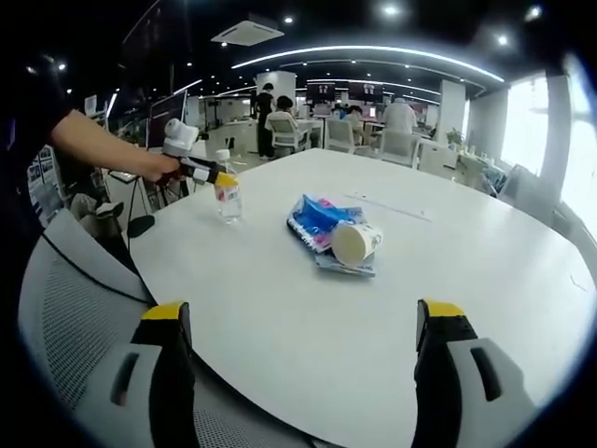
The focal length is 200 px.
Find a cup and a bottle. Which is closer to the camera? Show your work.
Cup: at (355, 242), depth ≈ 30.7 cm
Bottle: at (227, 195), depth ≈ 42.3 cm
Comparison: 30.7 < 42.3
Closer: cup
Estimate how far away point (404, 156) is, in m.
2.001
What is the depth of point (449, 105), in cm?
344.3
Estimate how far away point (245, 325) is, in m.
0.245
